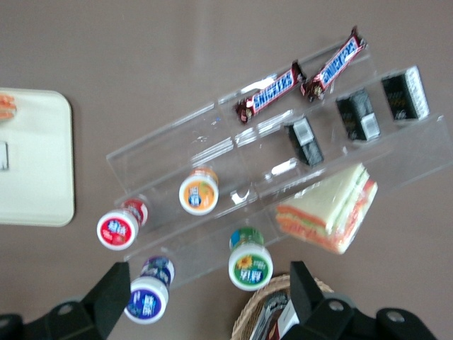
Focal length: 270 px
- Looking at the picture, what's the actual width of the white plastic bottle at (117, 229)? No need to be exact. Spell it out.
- Five centimetres
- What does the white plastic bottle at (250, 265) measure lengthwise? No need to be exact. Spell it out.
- Nine centimetres
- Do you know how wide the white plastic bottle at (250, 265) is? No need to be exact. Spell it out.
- Five centimetres
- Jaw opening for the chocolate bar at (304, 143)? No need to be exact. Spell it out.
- Four centimetres
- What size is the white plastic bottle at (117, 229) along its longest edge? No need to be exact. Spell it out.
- Nine centimetres
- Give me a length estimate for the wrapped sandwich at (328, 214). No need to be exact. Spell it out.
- Thirteen centimetres
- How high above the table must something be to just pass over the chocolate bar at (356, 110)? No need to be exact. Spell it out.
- Fourteen centimetres
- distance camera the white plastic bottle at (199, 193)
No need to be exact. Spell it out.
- Thirty-eight centimetres
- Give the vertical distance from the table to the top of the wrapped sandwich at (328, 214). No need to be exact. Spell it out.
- Twenty-five centimetres
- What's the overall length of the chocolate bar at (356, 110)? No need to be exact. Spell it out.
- Seven centimetres
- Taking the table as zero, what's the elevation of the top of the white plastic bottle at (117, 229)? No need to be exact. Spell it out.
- Seventeen centimetres
